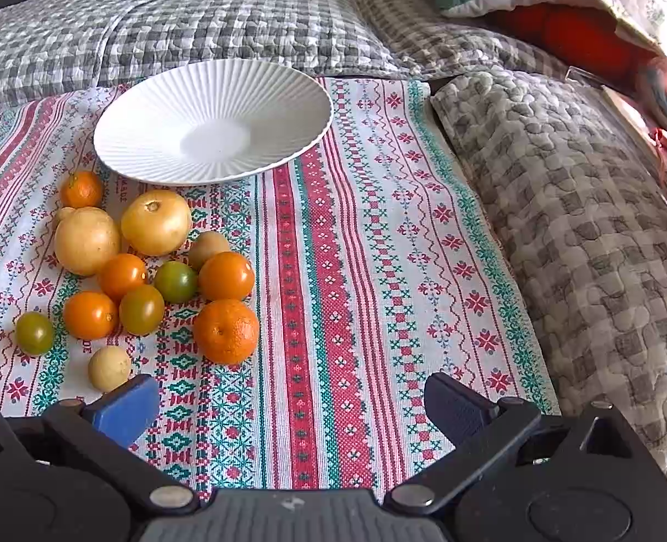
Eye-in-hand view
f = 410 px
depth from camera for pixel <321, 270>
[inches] 11.1 in
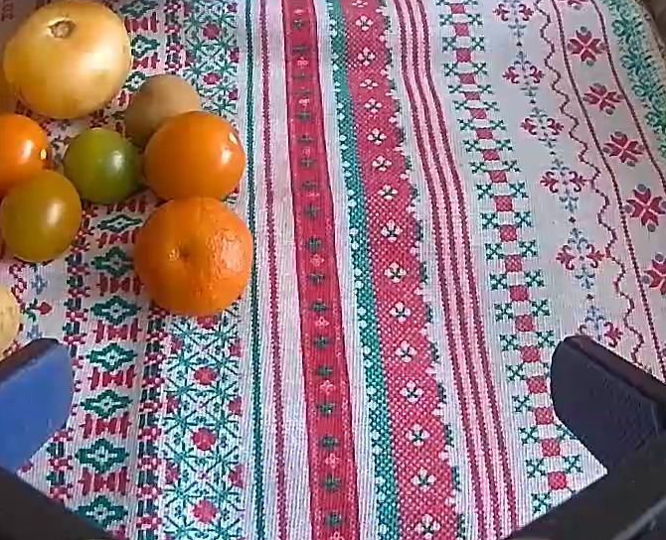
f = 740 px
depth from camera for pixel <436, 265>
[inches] 10.1 in
